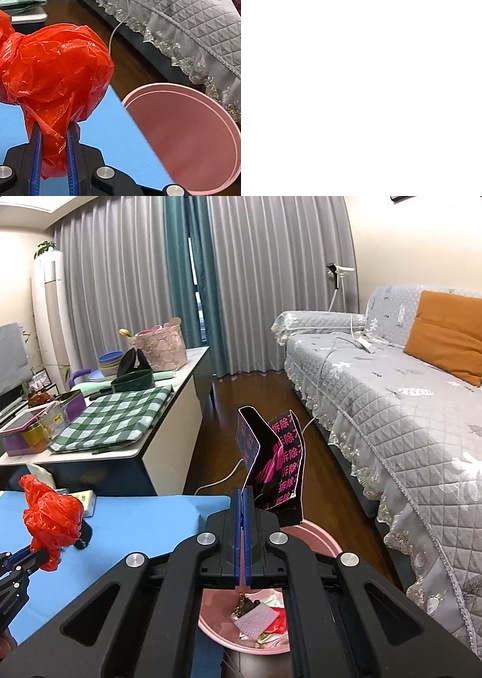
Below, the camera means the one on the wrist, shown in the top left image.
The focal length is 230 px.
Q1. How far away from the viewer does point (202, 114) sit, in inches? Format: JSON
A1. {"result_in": 18.6}

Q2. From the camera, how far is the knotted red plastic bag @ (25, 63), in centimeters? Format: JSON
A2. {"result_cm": 10.8}

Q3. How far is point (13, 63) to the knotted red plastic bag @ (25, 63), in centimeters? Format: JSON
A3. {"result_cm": 0.9}

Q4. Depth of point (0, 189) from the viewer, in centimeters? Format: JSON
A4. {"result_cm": 6.5}

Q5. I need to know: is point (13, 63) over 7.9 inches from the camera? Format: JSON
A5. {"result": false}

